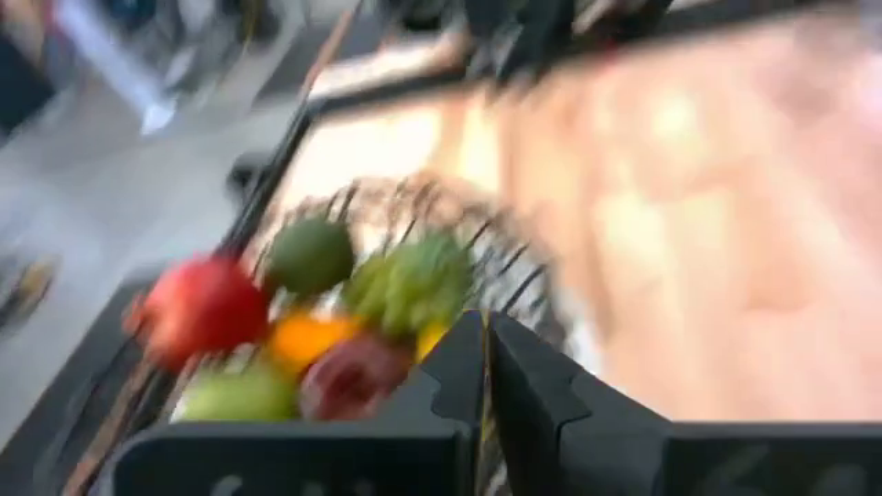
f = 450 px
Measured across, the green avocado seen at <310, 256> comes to 2.5 inches.
